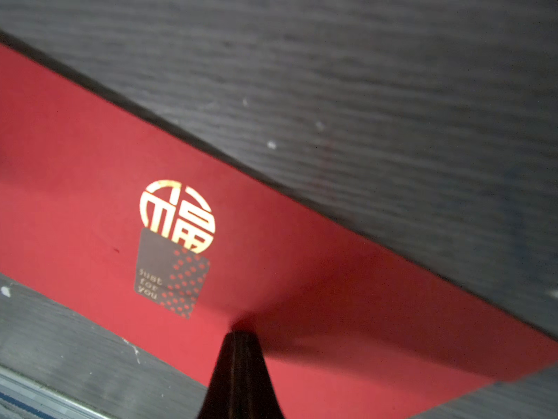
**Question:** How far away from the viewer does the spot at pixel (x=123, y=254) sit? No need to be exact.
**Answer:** Maybe 8 cm.

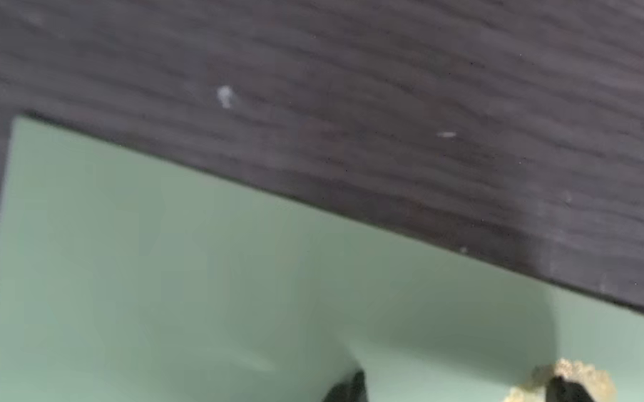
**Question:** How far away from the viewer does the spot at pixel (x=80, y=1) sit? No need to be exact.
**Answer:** Maybe 8 cm.

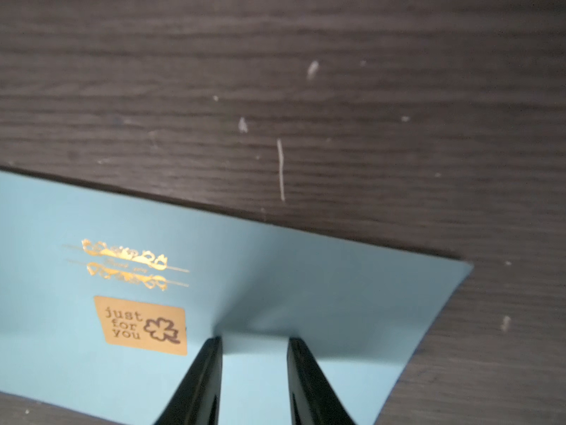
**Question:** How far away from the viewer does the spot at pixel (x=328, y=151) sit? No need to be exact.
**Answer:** Maybe 6 cm.

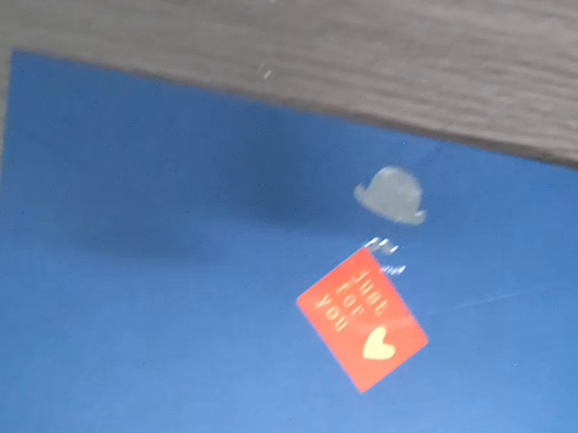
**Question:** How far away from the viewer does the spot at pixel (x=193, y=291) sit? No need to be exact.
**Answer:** Maybe 14 cm.

